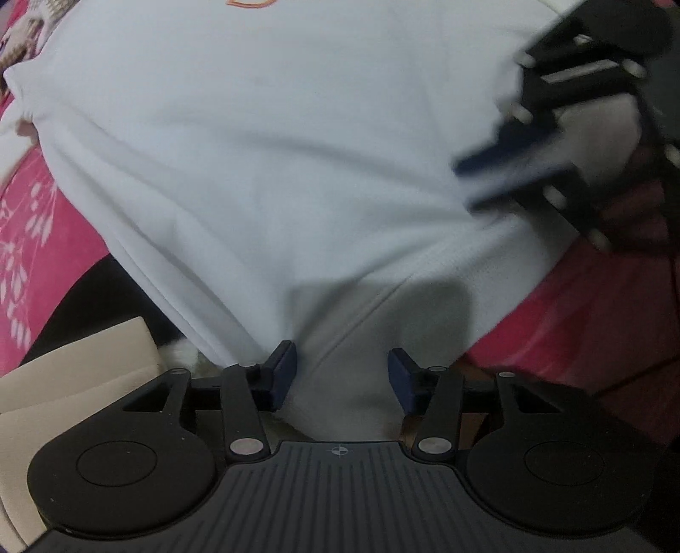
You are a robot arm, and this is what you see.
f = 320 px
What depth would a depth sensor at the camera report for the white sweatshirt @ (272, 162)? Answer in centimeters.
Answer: The distance between the camera and the white sweatshirt @ (272, 162) comes out to 13.3 cm.
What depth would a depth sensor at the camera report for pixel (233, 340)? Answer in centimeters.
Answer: The distance between the camera and pixel (233, 340) comes out to 12.7 cm.
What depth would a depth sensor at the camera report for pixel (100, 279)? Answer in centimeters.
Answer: The distance between the camera and pixel (100, 279) comes out to 13.3 cm.
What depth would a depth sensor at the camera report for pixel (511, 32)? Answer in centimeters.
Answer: The distance between the camera and pixel (511, 32) comes out to 13.2 cm.
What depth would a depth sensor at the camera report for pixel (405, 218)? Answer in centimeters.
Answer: The distance between the camera and pixel (405, 218) comes out to 13.7 cm.
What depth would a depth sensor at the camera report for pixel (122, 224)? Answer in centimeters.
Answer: The distance between the camera and pixel (122, 224) comes out to 12.1 cm.
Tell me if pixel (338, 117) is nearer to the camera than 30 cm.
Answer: Yes
